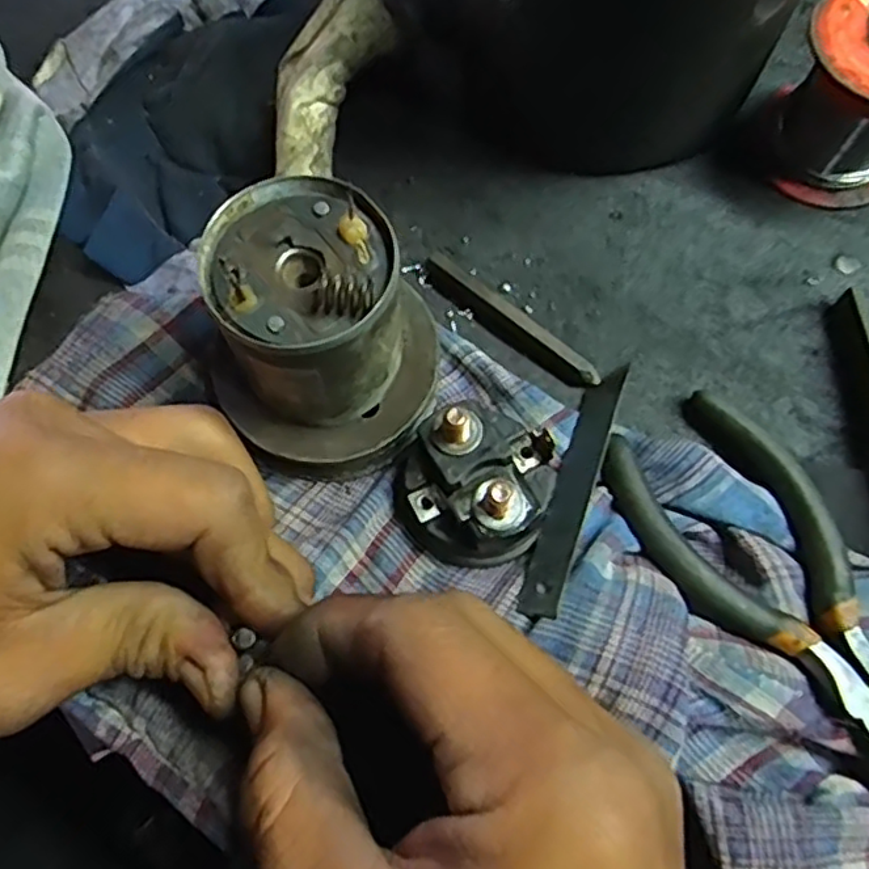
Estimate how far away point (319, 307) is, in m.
0.18
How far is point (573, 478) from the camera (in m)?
0.22
